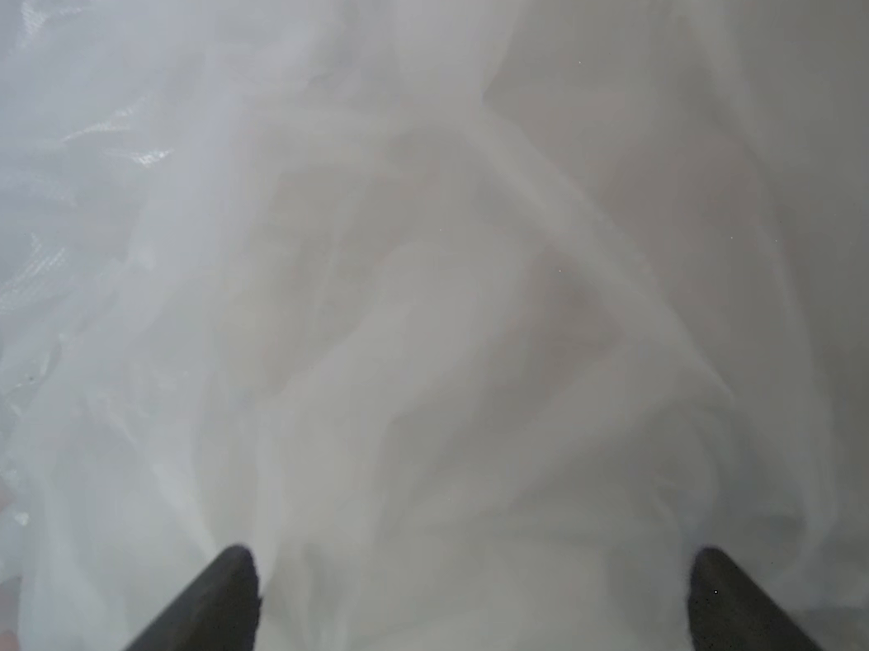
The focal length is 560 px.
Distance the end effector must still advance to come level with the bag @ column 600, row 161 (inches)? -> ~2.3 in.
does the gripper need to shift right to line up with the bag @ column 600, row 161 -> Yep.
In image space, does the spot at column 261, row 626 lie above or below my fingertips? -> Below.
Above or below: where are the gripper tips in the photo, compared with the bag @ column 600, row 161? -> Below.
